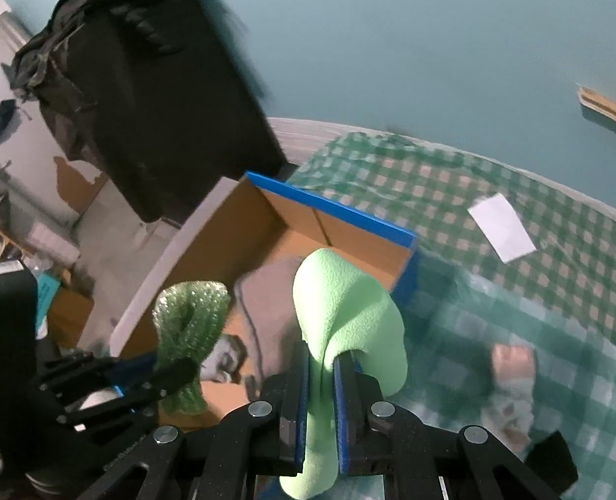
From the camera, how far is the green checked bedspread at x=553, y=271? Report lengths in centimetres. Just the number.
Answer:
58
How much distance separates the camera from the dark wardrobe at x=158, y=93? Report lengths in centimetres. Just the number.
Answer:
71
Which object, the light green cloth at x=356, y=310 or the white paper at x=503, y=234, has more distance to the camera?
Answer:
white paper
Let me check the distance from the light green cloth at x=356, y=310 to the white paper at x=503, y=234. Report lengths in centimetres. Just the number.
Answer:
72
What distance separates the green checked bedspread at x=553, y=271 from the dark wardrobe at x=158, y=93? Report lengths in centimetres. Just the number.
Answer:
116
